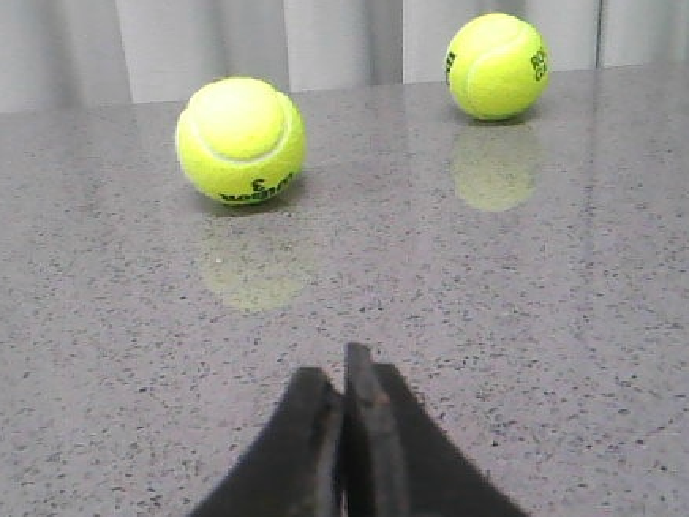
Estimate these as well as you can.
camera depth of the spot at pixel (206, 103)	39.3 cm.
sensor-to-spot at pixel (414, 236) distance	36.7 cm.
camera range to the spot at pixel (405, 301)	31.0 cm.
